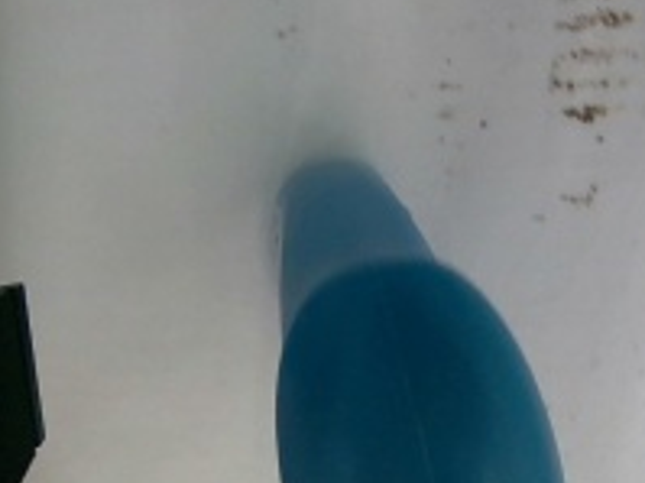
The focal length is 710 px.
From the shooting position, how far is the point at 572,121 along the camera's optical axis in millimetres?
282

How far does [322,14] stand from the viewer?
264 mm

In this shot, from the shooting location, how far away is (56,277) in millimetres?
278

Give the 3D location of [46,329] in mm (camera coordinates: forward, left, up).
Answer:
(283, 114, -36)

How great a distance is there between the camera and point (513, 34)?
0.894ft

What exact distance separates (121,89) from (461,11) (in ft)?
0.43

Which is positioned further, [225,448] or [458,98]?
[225,448]

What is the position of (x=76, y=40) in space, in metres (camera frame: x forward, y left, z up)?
(0.259, 0.092, 0.074)

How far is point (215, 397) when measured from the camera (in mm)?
296

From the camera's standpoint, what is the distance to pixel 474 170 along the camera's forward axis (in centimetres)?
28.3

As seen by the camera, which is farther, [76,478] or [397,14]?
[76,478]

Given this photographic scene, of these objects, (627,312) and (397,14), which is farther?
(627,312)

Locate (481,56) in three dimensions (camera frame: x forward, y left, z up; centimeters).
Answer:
(27.3, -6.0, 7.0)

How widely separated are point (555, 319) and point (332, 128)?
0.12 metres

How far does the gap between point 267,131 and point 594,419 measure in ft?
0.63

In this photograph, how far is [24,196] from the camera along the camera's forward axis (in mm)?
270

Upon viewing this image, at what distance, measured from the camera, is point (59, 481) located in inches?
11.76

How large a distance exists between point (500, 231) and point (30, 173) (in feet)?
0.62

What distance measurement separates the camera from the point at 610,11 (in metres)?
0.27

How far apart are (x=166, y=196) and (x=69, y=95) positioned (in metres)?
0.05

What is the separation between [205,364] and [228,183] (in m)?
0.08
